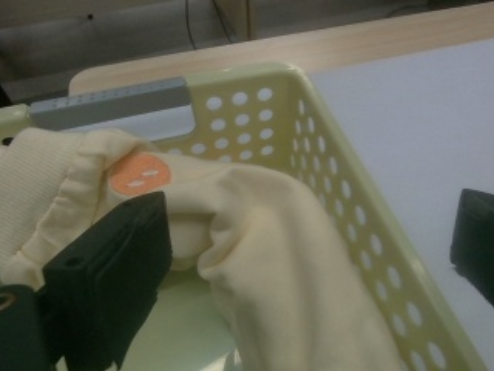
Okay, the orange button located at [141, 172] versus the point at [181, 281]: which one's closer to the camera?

the orange button located at [141, 172]

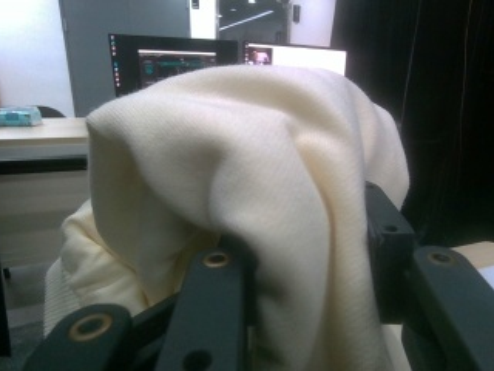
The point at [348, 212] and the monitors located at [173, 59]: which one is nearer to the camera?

the point at [348, 212]

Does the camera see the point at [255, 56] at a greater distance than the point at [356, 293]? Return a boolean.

true

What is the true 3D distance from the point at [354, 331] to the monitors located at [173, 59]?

164.2 cm

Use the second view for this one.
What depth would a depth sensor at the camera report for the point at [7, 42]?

319.7 cm

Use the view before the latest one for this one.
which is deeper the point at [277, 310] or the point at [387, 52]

the point at [387, 52]

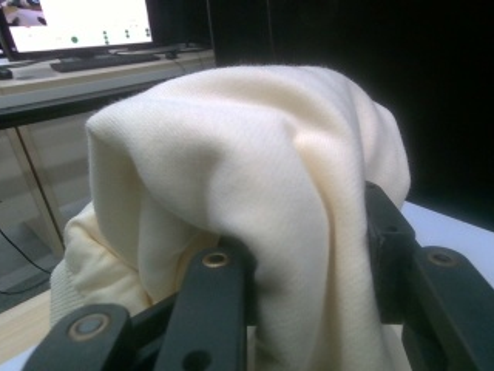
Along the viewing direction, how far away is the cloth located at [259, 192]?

7.1 cm

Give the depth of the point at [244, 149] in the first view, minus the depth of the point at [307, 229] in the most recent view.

15.2 cm

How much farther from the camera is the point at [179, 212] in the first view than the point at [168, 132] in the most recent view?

8.4 cm

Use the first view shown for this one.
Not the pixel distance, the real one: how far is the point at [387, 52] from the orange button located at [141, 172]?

32.0 cm

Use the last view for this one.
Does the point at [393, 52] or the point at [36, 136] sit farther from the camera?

the point at [36, 136]

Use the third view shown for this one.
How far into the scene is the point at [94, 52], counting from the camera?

156.5 cm

